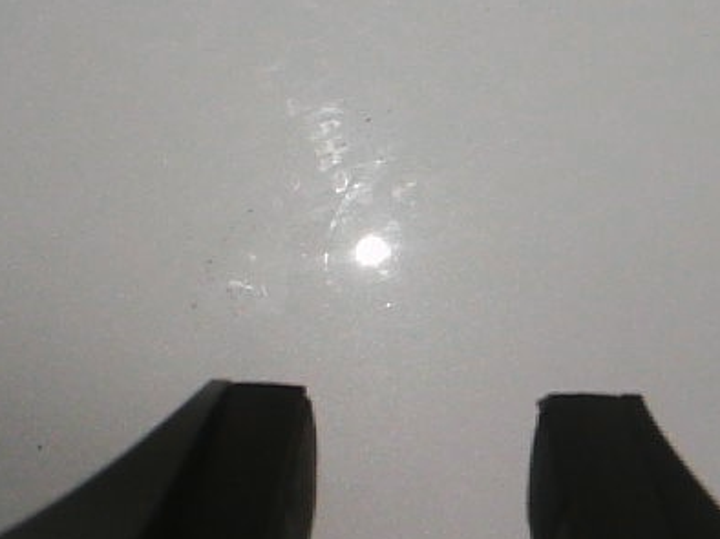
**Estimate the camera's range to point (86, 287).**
14.7 in.

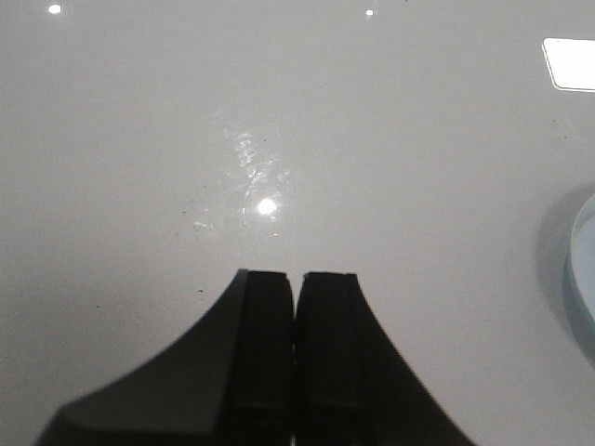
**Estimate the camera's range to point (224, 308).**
3.8 in.

